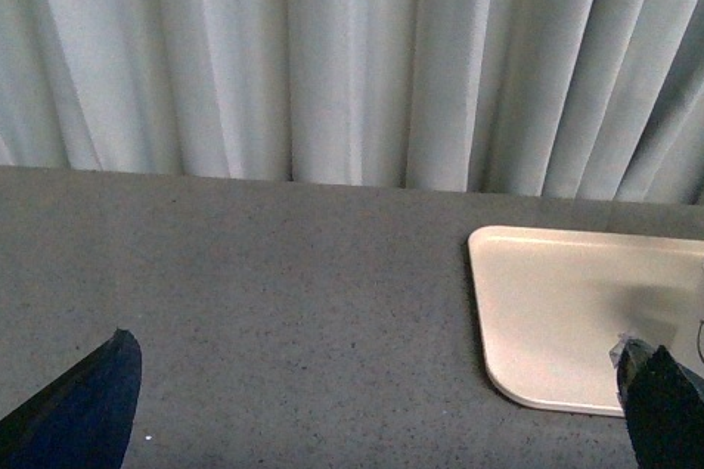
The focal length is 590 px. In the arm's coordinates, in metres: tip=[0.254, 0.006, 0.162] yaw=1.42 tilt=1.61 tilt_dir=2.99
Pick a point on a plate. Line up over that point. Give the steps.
Plate: at (558, 308)
Where the gripper would land: below the image
Gap right in the image ≈ 0.195 m
Gap up in the image ≈ 0.321 m
Image right, in the arm's axes = (cos(yaw), sin(yaw)) = (cos(1.42), sin(1.42)) = (0.150, 0.989)
Image up, in the arm's axes = (-sin(yaw), cos(yaw)) = (-0.989, 0.150)
Move = gap right × image right + gap up × image up = 0.195 × (0.150, 0.989) + 0.321 × (-0.989, 0.150) = (-0.288, 0.241) m
Goal = tip + move = (0.254, 0.006) + (-0.288, 0.241) = (-0.034, 0.247) m
Length of the move = √((-0.288)² + 0.241²) = 0.376 m
Lined up already (within 0.02 m)? 0.376 ≥ 0.02, so no
